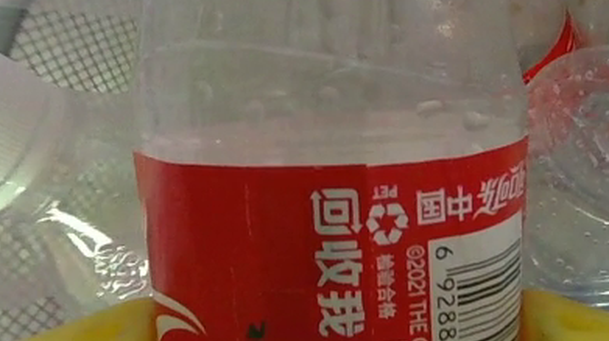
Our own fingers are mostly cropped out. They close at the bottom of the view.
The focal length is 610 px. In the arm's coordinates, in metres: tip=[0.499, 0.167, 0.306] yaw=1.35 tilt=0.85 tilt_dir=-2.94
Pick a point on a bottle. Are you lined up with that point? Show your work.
Bottle: at (332, 87)
Spot straight below the gripper: (339, 327)
Offset right in the image ~ 0.014 m
Offset up in the image ~ 0.028 m
Image right, in the arm's axes = (cos(yaw), sin(yaw)) = (cos(1.35), sin(1.35)) = (0.219, 0.976)
Image up, in the arm's axes = (-sin(yaw), cos(yaw)) = (-0.976, 0.219)
Move = offset right * image right + offset up * image up = 0.014 * (0.219, 0.976) + 0.028 * (-0.976, 0.219) = (-0.024, 0.020) m
New position = tip + move = (0.499, 0.167) + (-0.024, 0.020) = (0.475, 0.187) m
Distance to move = sqrt((-0.024)**2 + 0.020**2) = 0.031 m
Lined up (within 0.02 m)? 0.031 >= 0.02, so no
